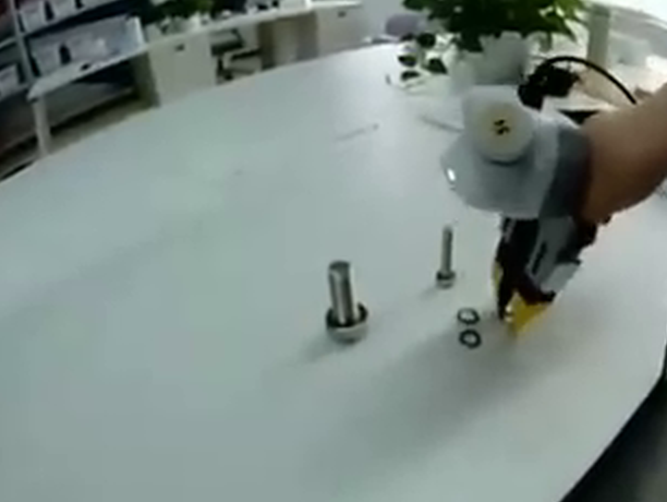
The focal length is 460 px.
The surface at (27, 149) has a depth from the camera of 403.4 centimetres.
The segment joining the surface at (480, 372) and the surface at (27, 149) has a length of 513.9 centimetres.
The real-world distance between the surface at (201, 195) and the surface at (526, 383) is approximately 49.2 centimetres.
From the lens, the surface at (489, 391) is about 31.9 centimetres away.
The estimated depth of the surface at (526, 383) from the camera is 32.1 centimetres.
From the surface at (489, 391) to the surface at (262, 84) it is 102.4 centimetres.
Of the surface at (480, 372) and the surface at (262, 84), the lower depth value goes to the surface at (480, 372).
